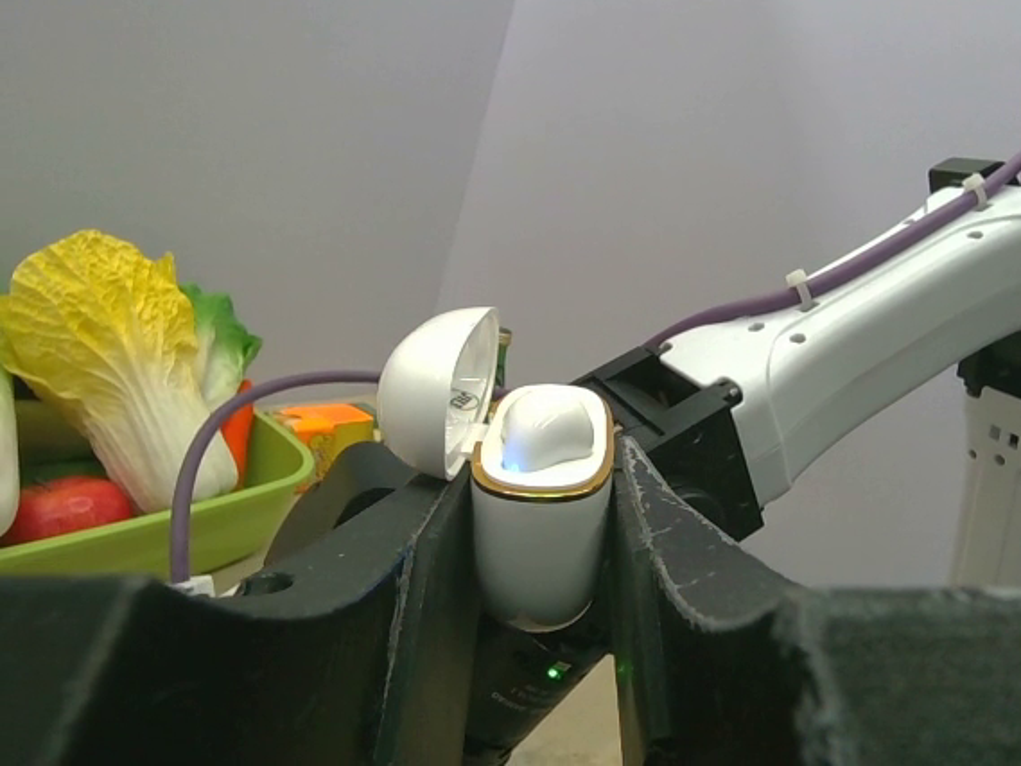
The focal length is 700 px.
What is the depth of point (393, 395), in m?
0.103
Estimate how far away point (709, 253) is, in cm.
83.6
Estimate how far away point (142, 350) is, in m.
0.468
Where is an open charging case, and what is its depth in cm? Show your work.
Location: (537, 555)
Edge pixels: (433, 320), (593, 584)
Size in pixels = sqrt((593 - 433)^2 + (584 - 320)^2) = 309 px
Real size ≈ 4.9 cm
Depth = focal length * real size / size in pixels = 700 * 4.9 / 309 = 11.1 cm
